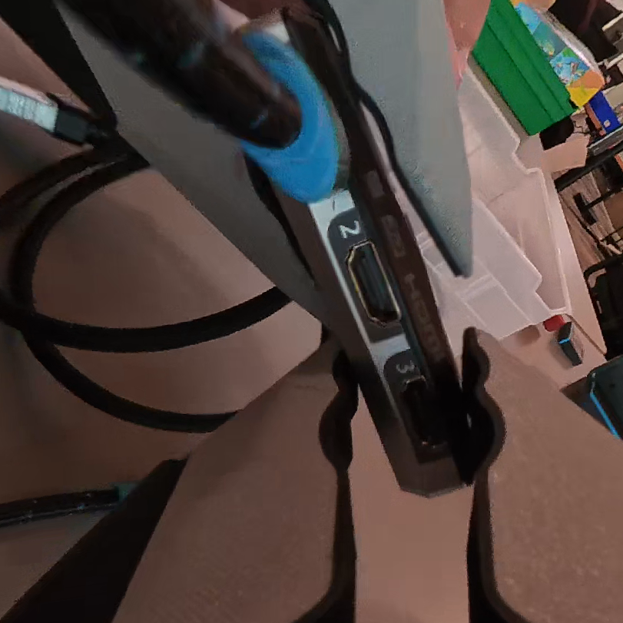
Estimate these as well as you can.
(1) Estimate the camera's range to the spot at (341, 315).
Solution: 0.117 m
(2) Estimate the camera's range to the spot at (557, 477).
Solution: 0.083 m
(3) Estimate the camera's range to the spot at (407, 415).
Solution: 0.115 m
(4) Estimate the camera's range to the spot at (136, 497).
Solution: 0.090 m
